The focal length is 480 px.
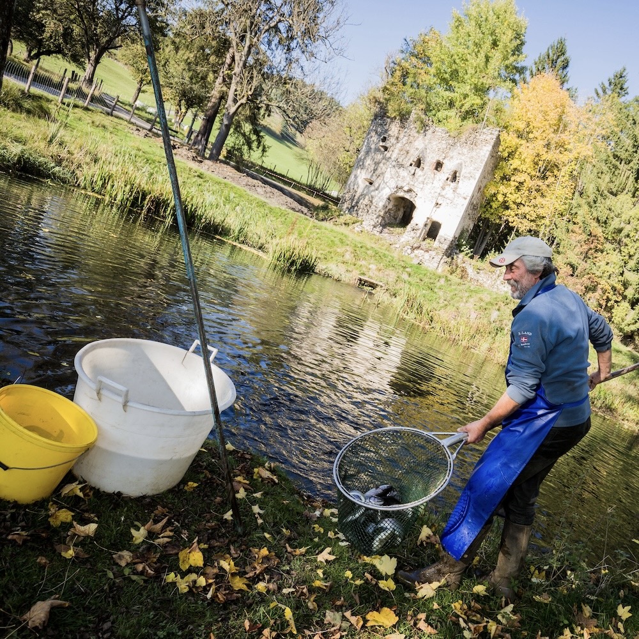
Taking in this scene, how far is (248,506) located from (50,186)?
15850 mm

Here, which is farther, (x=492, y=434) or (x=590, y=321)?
(x=492, y=434)

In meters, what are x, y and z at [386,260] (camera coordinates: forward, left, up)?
(31.44, -4.36, 3.86)

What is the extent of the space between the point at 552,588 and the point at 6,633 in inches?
148

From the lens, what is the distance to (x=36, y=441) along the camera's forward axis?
268 centimetres

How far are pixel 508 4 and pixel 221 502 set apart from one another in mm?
54092

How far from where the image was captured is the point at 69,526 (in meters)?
2.88

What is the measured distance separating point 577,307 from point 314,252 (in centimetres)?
2186

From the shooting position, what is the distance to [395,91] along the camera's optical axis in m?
44.0

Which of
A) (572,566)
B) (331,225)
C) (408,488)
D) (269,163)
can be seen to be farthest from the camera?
(269,163)

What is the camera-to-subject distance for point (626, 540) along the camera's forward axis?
6.89 m

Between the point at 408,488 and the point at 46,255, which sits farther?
the point at 46,255

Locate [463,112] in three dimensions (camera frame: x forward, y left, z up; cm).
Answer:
(4394, -1314, 1885)

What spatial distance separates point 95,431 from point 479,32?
5185 centimetres

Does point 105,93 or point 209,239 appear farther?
point 105,93

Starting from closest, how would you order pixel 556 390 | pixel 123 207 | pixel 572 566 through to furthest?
pixel 556 390, pixel 572 566, pixel 123 207

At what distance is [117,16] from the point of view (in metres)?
34.2

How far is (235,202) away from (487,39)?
3217 cm

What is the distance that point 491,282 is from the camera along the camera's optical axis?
32938 millimetres

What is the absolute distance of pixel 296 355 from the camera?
9.75 meters

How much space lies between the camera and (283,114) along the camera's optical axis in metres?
34.6

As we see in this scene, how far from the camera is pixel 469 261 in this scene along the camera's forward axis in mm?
35000

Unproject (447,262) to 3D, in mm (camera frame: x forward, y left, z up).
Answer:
(35562, -9458, 4222)
